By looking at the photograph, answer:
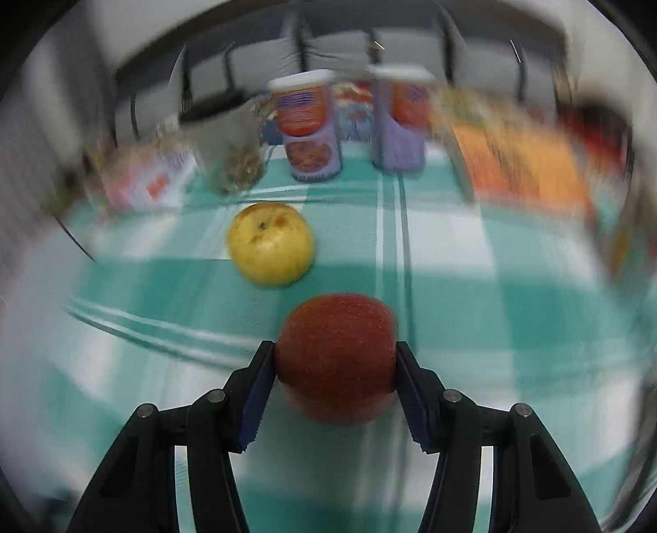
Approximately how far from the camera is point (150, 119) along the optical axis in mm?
901

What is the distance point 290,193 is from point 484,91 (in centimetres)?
100.2

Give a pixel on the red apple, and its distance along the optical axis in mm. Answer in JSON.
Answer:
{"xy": [336, 361], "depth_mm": 93}

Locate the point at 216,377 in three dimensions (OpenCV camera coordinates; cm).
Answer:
(-8.0, 7.8, 15.7)

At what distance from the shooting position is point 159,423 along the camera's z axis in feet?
0.184

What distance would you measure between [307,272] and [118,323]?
21.6cm

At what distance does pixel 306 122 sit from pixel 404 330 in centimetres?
20.5

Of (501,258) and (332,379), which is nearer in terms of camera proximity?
(332,379)

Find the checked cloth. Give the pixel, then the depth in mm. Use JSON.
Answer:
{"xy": [494, 328], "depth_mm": 147}

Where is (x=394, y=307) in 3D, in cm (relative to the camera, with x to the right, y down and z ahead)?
(4.6, 2.8, 17.0)

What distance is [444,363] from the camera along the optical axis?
0.141 meters

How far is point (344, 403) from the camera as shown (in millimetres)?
90

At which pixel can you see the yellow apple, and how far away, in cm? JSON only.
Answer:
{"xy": [271, 248], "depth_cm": 16.7}

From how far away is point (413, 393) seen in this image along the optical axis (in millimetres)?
76

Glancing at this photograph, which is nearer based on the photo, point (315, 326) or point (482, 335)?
point (315, 326)

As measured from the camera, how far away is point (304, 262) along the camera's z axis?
0.188 metres

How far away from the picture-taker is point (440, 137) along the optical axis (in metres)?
0.301

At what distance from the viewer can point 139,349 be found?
177 millimetres

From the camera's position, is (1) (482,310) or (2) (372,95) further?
(2) (372,95)

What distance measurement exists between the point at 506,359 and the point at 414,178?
0.660 ft
